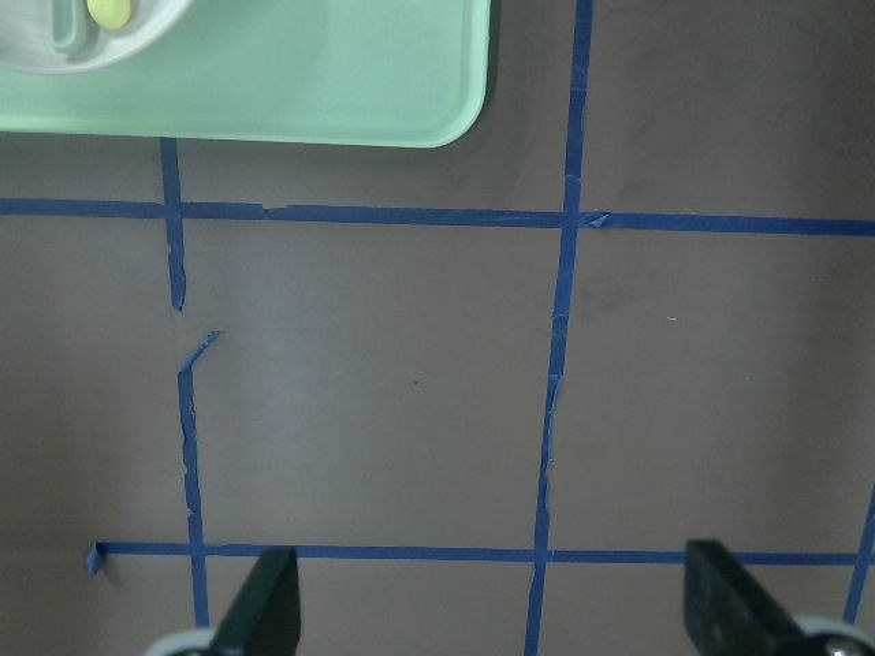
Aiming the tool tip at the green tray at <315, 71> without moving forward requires 0.087m to the left and 0.185m up.
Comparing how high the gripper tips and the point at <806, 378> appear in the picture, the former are lower.
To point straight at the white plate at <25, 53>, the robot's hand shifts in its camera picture up.
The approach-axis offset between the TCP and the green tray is 0.226m.
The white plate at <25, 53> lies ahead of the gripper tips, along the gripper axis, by 0.218m.
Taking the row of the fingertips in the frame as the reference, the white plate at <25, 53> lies above it.
